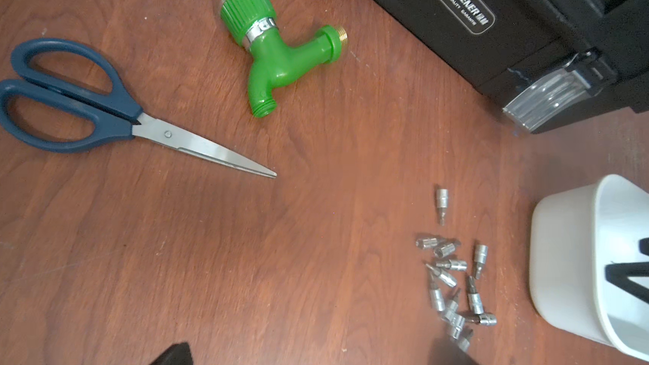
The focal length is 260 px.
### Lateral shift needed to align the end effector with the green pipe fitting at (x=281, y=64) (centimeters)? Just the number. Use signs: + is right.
-2.4

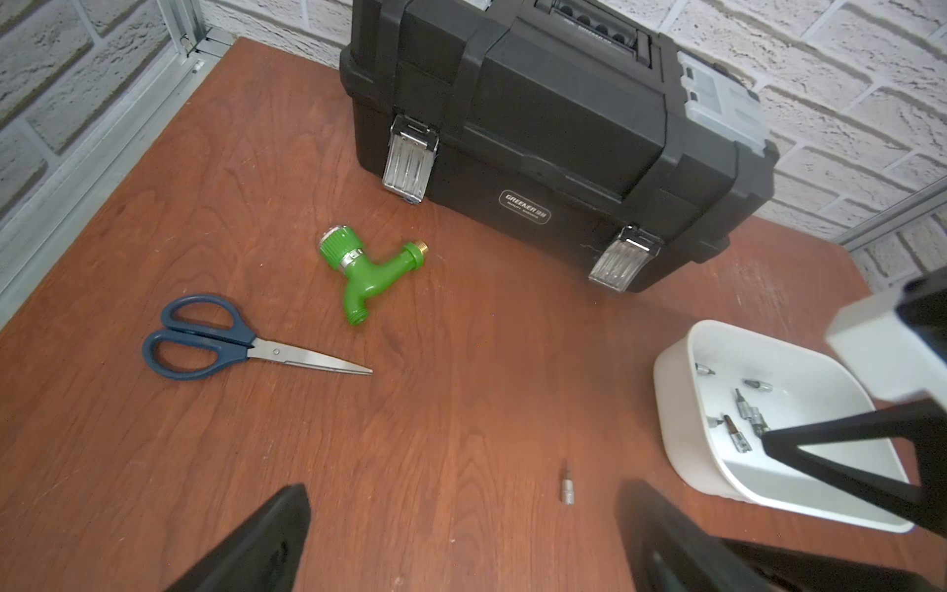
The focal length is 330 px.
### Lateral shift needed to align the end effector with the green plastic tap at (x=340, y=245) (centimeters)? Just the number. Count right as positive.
-11.5

